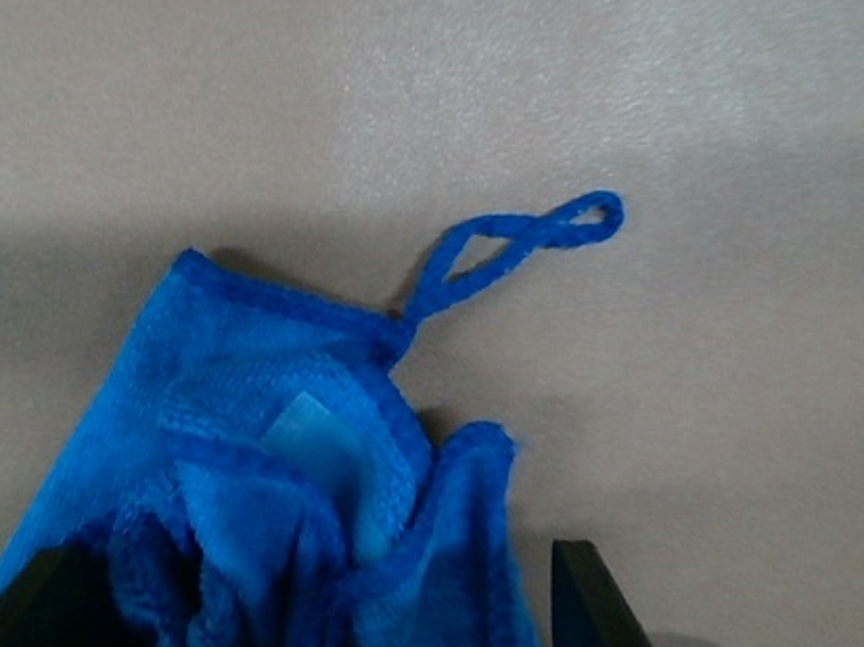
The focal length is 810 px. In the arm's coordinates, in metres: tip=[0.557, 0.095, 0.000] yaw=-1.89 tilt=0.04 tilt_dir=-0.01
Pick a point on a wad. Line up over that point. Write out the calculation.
Wad: at (304, 558)
Going straight down, the gripper lands at: (317, 559)
Offset right in the image ≈ 0.000 m
Offset up in the image ≈ 0.013 m
Image right, in the arm's axes = (cos(yaw), sin(yaw)) = (cos(-1.89), sin(-1.89)) = (-0.314, -0.949)
Image up, in the arm's axes = (-sin(yaw), cos(yaw)) = (0.949, -0.314)
Move = offset right × image right + offset up × image up = 0.000 × (-0.314, -0.949) + 0.013 × (0.949, -0.314) = (0.012, -0.004) m
Goal = tip + move = (0.557, 0.095) + (0.012, -0.004) = (0.569, 0.091) m
Length of the move = √(0.012² + (-0.004)²) = 0.013 m
Lined up to begin with (within 0.02 m)? 0.013 < 0.02, so yes
